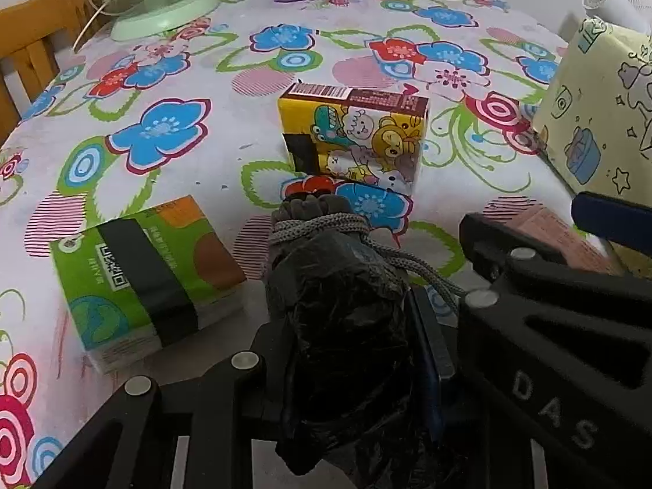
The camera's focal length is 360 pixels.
**Check the length of the cartoon tissue pack @ x=342, y=133.**
Best guess, 7.2 centimeters.

**Please tell me the depth of the cartoon tissue pack @ x=342, y=133 as seen from the camera.**
Looks like 17.4 centimeters.

